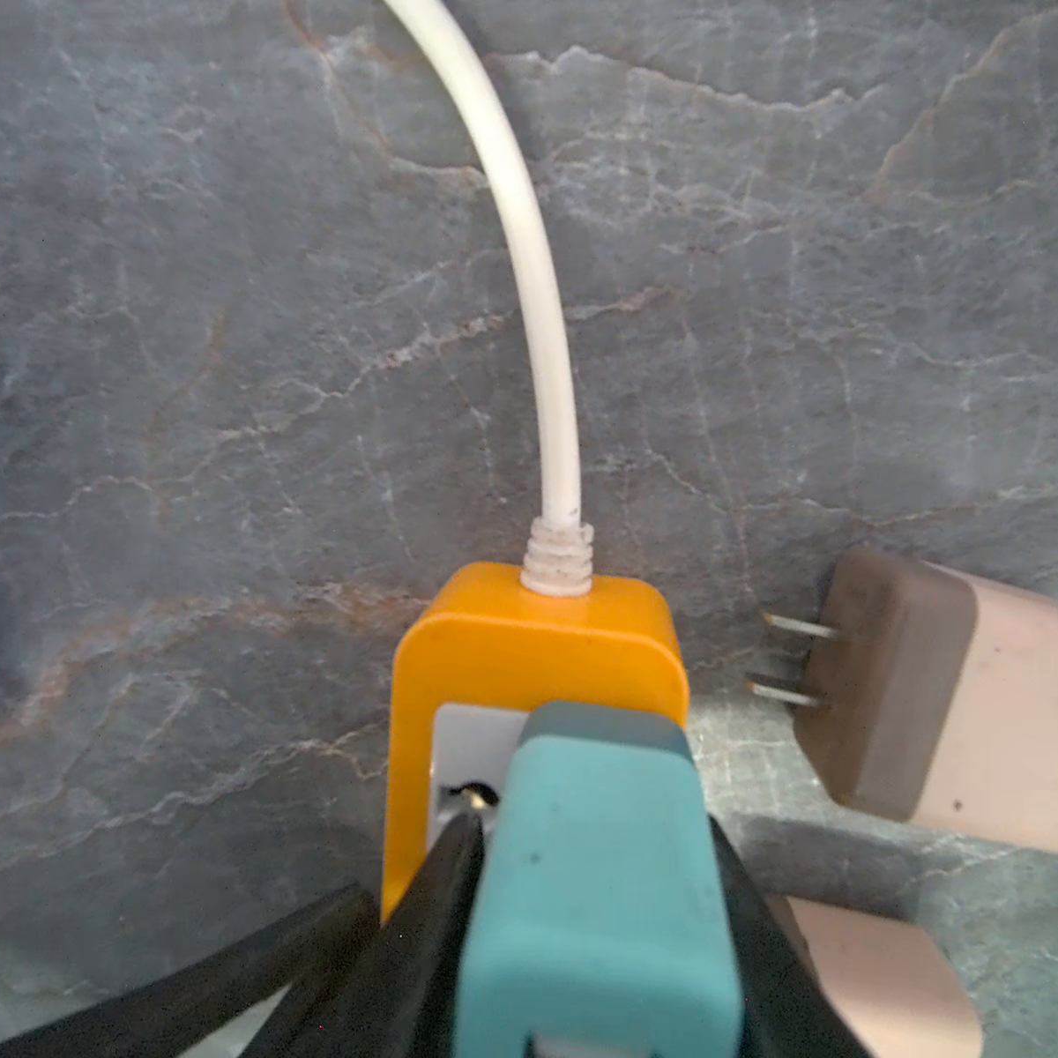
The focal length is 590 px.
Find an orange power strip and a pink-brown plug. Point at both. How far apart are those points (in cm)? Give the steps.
Orange power strip: pixel (529, 642), depth ≈ 9.5 cm
Pink-brown plug: pixel (979, 706), depth ≈ 9.8 cm
Difference in the image plane ≈ 7.5 cm
Depth difference = 9.8 − 9.5 = 0.3 cm
Distance = √(difference in the image plane² + depth difference²) = √(7.5² + 0.3²) = 7.5 cm
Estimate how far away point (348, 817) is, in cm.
13.6
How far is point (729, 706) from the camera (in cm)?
12.8
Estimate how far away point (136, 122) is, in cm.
11.6
